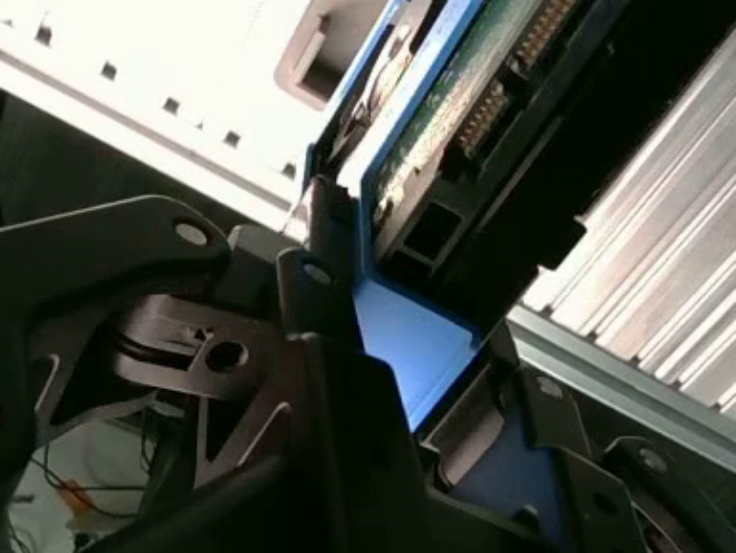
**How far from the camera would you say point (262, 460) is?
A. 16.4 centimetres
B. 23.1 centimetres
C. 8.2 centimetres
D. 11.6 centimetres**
C

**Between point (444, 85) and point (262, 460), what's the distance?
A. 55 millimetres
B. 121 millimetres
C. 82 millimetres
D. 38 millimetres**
C

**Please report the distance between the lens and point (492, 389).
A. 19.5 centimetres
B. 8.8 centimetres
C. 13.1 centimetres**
C

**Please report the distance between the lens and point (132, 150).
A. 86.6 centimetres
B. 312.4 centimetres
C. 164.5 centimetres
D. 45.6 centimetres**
D

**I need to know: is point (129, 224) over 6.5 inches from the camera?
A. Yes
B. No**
B

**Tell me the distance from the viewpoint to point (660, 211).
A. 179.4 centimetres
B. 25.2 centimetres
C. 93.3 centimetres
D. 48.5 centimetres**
D

